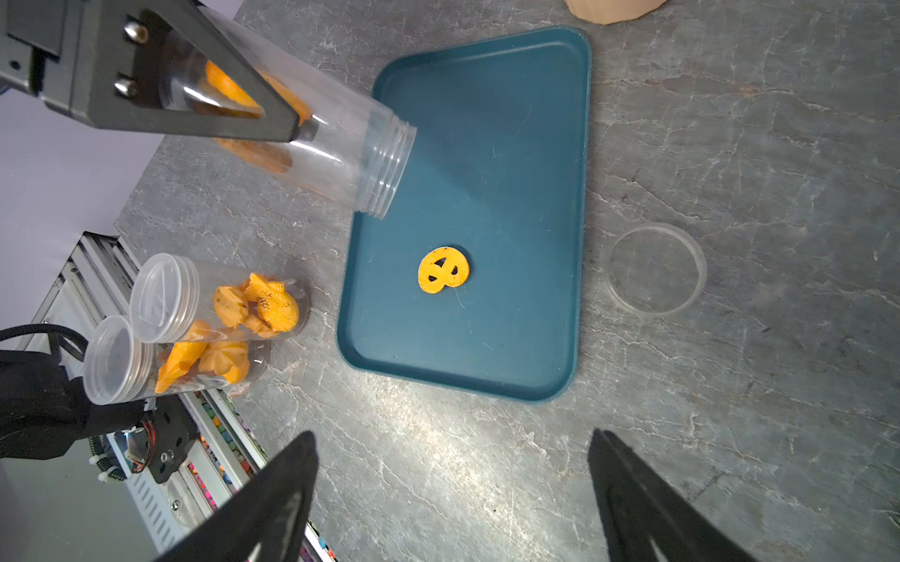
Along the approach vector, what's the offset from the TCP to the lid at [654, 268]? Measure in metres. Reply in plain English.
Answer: Moving straight along its axis, the tool tip reaches the level of the lid at [654, 268] after 0.155 m.
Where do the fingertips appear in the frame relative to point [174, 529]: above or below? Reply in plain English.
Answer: In the frame, the fingertips are above point [174, 529].
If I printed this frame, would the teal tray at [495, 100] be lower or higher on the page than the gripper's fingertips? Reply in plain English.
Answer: In the frame, the teal tray at [495, 100] appears higher than the gripper's fingertips.
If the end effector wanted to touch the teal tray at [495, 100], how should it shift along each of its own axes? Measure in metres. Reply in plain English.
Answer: Reaching the teal tray means the fingers travel 0.038 m to the right, 0.091 m up and 0.280 m forward.
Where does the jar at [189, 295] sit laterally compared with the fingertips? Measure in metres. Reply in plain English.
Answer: The horizontal offset in the image from the tool tip to the jar at [189, 295] is 0.199 m to the left.
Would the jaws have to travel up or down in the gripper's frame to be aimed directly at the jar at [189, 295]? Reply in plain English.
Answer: For pointing at the jar at [189, 295], the required vertical shift in the gripper frame is down.
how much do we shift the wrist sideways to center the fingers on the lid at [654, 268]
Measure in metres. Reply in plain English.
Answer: To be in line with the lid at [654, 268], the fingertips should slide 0.152 m to the right.
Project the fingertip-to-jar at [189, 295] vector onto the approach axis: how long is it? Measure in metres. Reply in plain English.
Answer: Moving straight along its axis, the tool tip reaches the level of the jar at [189, 295] after 0.140 m.
